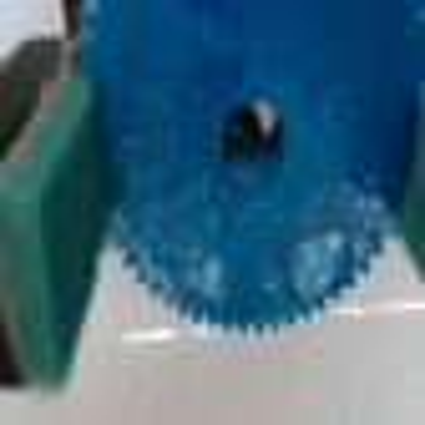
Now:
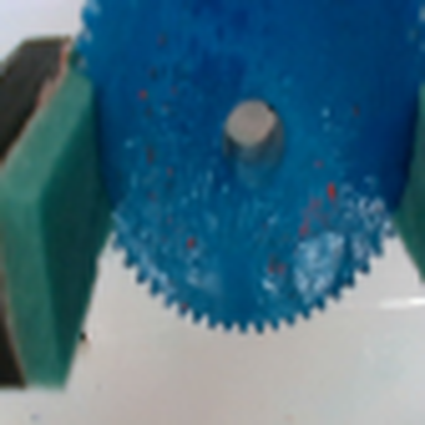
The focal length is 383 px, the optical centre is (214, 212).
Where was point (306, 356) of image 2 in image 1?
[313, 353]
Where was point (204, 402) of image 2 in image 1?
[213, 402]
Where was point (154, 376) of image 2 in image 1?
[162, 378]
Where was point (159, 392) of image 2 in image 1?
[167, 393]
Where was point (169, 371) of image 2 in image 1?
[177, 372]
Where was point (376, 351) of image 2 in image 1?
[382, 346]
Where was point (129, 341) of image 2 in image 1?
[136, 343]
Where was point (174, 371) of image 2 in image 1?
[182, 372]
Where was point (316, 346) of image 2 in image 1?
[322, 343]
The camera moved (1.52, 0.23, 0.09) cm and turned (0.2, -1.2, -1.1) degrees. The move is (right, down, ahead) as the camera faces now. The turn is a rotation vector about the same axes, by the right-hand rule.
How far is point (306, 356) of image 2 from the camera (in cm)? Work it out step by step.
Match in image 1: (313, 353)
Lens distortion: too large to triangulate
Estimated depth ~ 43.3 cm
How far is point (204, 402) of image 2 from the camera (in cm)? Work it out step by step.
Match in image 1: (213, 402)
Lens distortion: too large to triangulate
Estimated depth ~ 44.5 cm
